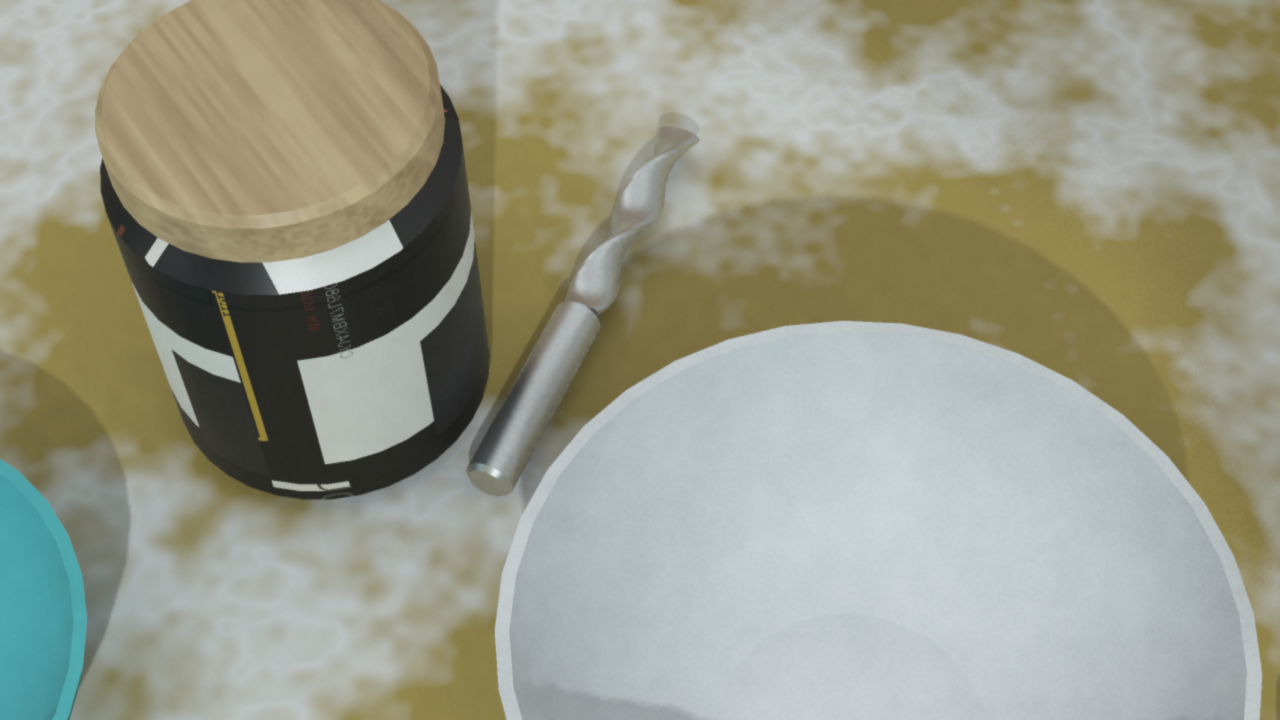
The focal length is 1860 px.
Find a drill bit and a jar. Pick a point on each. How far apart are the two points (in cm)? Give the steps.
Drill bit: pixel (572, 326), depth ≈ 48.7 cm
Jar: pixel (298, 238), depth ≈ 39.0 cm
Gap in the image plane ≈ 5.6 cm
Depth gap = 48.7 − 39.0 = 9.7 cm
Total distance = √(gap in the image plane² + depth gap²) = √(5.6² + 9.7²) = 11.2 cm
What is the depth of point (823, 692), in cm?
43.4
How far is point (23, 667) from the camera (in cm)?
43.3
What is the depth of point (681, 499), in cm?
43.8
